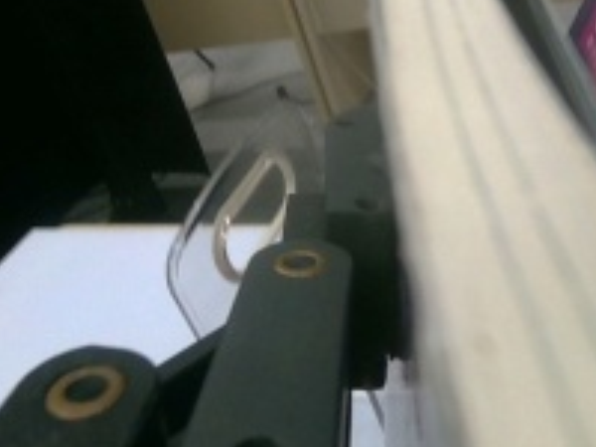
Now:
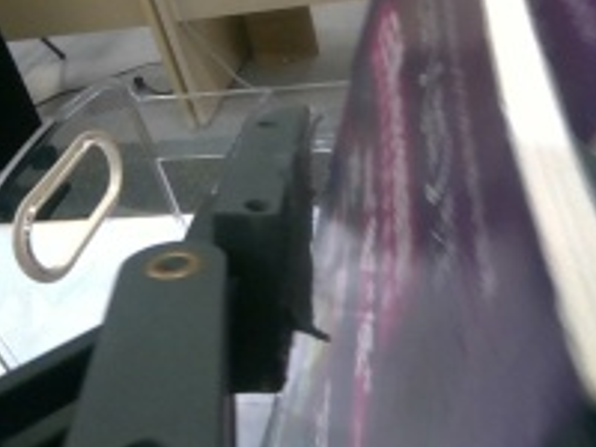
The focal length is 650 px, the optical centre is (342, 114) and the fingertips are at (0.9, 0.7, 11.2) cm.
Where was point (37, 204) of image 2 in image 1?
[231, 214]
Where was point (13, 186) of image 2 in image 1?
[212, 198]
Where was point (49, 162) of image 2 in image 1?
[239, 178]
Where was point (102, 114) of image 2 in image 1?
[280, 135]
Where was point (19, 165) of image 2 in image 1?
[217, 180]
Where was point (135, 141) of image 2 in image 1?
[304, 158]
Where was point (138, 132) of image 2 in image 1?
[307, 150]
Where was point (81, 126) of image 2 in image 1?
[262, 146]
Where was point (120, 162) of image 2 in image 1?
[294, 177]
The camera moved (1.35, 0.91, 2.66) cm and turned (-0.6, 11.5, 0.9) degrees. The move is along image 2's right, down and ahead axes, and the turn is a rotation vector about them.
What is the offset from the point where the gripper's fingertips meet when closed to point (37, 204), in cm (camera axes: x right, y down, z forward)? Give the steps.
Same point in image 1: (231, 214)
Lens distortion: small
Without the rotation = (231, 214) rotated by (0.6, -11.5, -0.9) degrees = (92, 215)
Parallax in x = 92 − 37 = 55 px
Pixels from centre = 92 − 342 = -250 px
Depth = (focal length × move right − pixels from centre × move ahead) ÷ parallax = (650 × 1.35 − (-250) × 2.66) ÷ 55 = (877.5 − (-665)) ÷ 55 = 1542.5 ÷ 55 = 28.0 cm
Right of the camera = (x − centre x) × depth ÷ focal length = (37 − 342) × 28.0 ÷ 650 = -13.1 cm
Down from the camera = (y − centre y) × depth ÷ focal length = (204 − 114) × 28.0 ÷ 650 = 3.9 cm
Offset = (right, down, depth) − fingertips = (-13.1, 3.9, 28.0) − (0.9, 0.7, 11.2) = (-14.0, 3.2, 16.8) cm
If I closed now, would that point be between the fingertips? no
